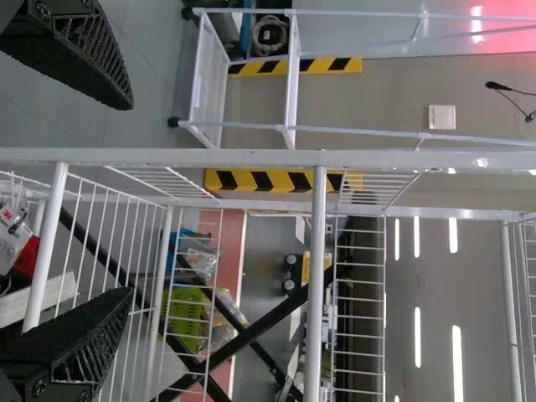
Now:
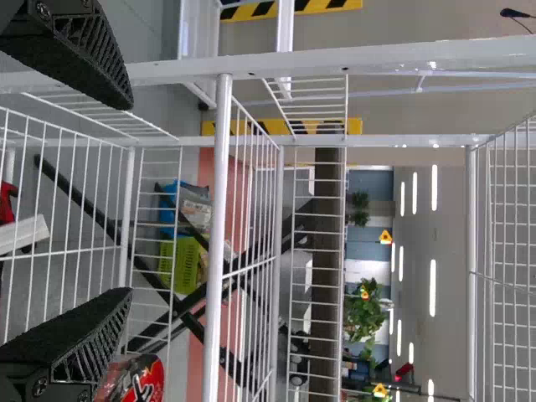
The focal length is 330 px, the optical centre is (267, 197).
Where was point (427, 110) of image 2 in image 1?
hidden
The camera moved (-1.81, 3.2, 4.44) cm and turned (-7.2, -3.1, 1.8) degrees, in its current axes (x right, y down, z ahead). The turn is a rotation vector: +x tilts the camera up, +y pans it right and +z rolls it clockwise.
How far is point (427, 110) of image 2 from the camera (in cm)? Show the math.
Same point in image 1: hidden, so can't triangulate
Depth ≈ 142.1 cm
